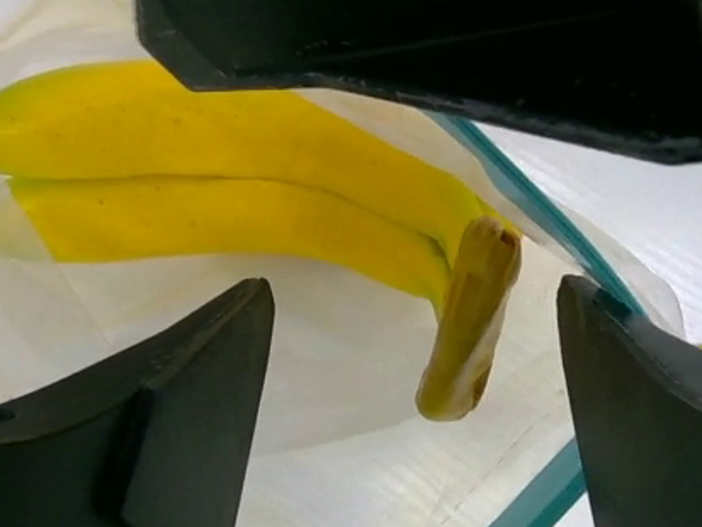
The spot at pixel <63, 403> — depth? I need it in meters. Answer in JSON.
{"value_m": 0.086}
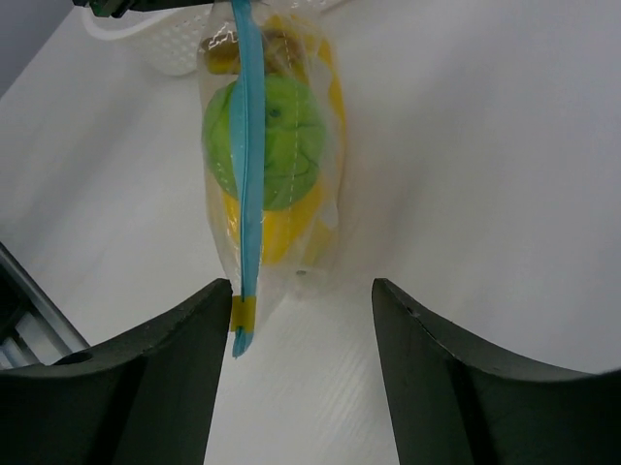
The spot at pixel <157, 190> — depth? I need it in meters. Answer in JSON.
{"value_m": 0.388}
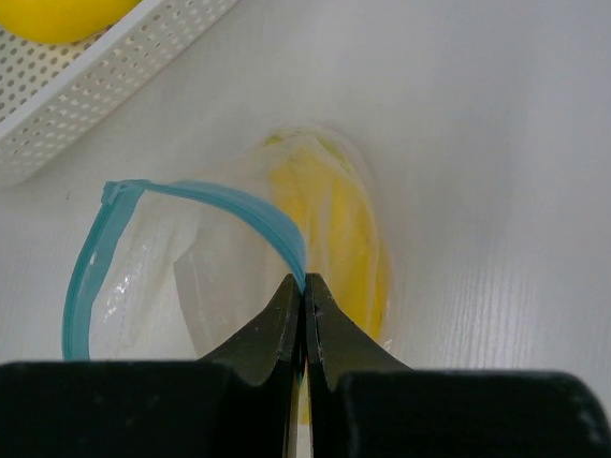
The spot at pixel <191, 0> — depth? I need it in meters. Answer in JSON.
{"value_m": 0.278}
